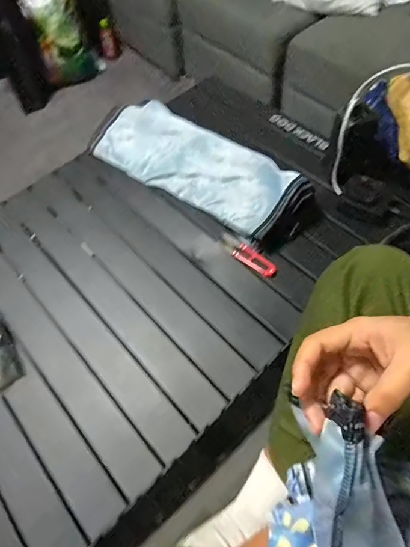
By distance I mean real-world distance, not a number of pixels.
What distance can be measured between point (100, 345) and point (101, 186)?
1.116 feet

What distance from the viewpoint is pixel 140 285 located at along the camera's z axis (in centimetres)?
58.6

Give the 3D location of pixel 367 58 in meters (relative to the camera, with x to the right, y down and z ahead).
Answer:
(0.521, -0.693, 1.126)

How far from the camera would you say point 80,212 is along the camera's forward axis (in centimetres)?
68.0

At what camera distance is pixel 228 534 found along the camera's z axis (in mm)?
445

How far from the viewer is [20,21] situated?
1409 mm

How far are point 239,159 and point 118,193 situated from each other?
0.248 meters

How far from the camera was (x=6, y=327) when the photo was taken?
0.560m

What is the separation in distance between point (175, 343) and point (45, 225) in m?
0.353

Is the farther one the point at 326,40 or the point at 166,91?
the point at 166,91

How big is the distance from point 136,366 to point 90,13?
1949 mm

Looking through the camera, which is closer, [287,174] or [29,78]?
[287,174]

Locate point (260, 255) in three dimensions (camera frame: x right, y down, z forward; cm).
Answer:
(9.3, -3.1, 59.4)

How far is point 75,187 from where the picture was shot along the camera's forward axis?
71.5 cm

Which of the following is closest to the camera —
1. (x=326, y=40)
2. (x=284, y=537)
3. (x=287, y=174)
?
(x=284, y=537)

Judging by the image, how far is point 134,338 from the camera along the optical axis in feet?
1.778

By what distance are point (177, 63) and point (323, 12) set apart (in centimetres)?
65.3

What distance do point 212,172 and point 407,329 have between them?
50.5 cm

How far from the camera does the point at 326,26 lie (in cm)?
112.9

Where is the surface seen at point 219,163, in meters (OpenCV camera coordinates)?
(0.029, -0.214, 0.680)

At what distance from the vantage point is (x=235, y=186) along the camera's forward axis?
25.67 inches

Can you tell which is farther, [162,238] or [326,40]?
[326,40]

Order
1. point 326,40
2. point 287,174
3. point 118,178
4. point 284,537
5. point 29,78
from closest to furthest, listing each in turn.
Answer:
point 284,537 < point 287,174 < point 118,178 < point 326,40 < point 29,78
